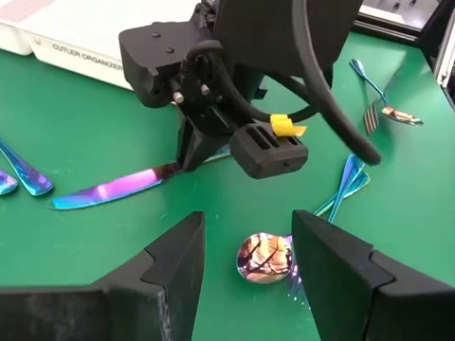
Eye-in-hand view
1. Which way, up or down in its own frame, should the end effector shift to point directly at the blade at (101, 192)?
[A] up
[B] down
[B] down
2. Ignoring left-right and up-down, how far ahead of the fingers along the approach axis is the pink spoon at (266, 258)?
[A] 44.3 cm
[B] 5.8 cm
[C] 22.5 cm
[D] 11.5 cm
[D] 11.5 cm
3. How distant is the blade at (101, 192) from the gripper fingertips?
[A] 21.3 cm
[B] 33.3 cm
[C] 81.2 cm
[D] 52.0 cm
[A] 21.3 cm
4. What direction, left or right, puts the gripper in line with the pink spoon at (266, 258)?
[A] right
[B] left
[A] right
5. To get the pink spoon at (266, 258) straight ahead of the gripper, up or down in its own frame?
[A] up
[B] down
[B] down
